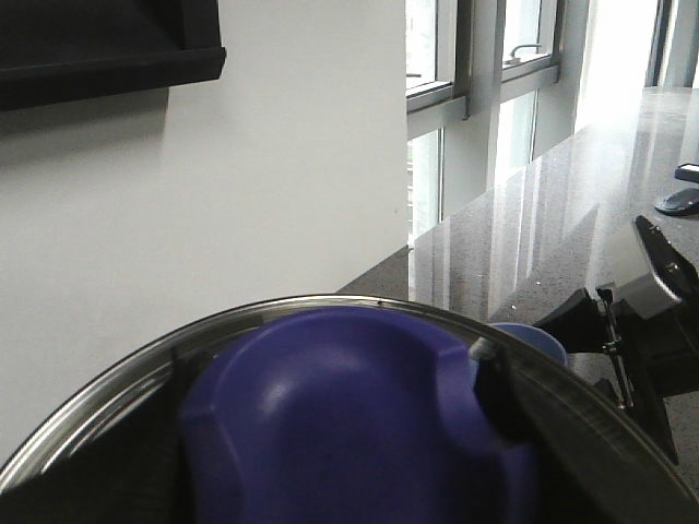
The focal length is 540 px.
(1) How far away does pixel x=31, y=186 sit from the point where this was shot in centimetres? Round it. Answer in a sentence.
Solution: The distance between the camera and pixel x=31, y=186 comes out to 37 centimeters.
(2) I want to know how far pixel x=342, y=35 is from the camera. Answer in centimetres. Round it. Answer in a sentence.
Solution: The camera sees pixel x=342, y=35 at a depth of 61 centimeters.
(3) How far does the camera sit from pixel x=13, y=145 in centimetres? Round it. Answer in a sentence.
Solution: The range from the camera to pixel x=13, y=145 is 35 centimeters.
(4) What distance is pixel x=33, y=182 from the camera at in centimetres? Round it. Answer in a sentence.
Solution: The depth of pixel x=33, y=182 is 37 centimeters.
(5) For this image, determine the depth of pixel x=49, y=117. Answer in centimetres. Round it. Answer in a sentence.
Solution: In this image, the depth of pixel x=49, y=117 is roughly 37 centimeters.
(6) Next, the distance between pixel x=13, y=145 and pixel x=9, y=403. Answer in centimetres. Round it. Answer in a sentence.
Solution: The Euclidean distance from pixel x=13, y=145 to pixel x=9, y=403 measures 19 centimeters.
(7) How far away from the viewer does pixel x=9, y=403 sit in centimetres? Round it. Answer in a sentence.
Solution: The distance between the camera and pixel x=9, y=403 comes out to 39 centimeters.
